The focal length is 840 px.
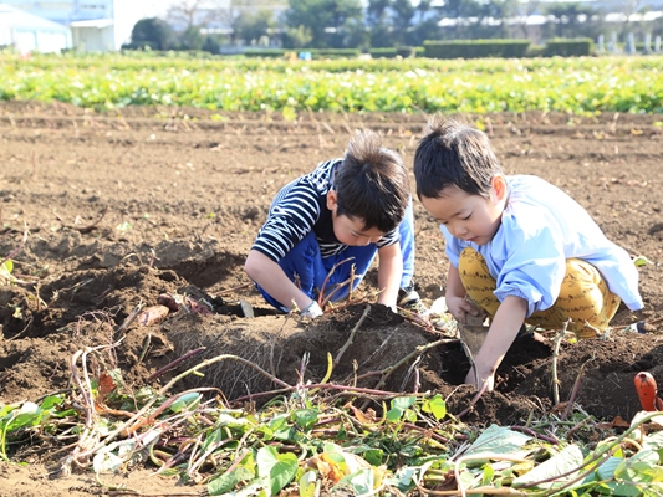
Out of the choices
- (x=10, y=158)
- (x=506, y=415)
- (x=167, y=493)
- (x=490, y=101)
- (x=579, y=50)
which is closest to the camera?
(x=167, y=493)

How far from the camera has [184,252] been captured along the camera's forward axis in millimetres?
4444

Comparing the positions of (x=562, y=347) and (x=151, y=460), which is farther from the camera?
(x=562, y=347)

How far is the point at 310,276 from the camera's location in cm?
346

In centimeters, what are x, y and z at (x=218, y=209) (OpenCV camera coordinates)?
(-76, -26, 565)

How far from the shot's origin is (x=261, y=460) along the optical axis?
6.62 feet

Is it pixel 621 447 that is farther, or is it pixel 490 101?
pixel 490 101

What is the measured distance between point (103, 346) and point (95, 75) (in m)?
14.1

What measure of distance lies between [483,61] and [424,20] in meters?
45.3

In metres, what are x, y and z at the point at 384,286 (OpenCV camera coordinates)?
(0.22, 0.16, 3.51)

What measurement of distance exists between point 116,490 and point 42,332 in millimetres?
1528

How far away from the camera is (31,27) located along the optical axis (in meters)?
62.7

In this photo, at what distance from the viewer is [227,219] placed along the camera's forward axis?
5480 mm

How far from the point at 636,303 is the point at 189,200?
3.54 meters

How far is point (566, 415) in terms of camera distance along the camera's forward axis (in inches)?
93.2

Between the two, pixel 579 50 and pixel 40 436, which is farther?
pixel 579 50

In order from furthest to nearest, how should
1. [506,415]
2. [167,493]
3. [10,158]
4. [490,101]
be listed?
[490,101], [10,158], [506,415], [167,493]

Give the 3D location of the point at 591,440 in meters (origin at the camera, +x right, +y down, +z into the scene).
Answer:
(0.70, 0.52, 2.25)

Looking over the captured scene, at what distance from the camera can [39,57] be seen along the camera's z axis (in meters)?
32.0

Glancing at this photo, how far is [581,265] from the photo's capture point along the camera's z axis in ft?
9.84

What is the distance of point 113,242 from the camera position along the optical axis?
15.6 feet

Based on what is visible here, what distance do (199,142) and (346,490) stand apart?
23.7ft

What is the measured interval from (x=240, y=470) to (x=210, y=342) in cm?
80
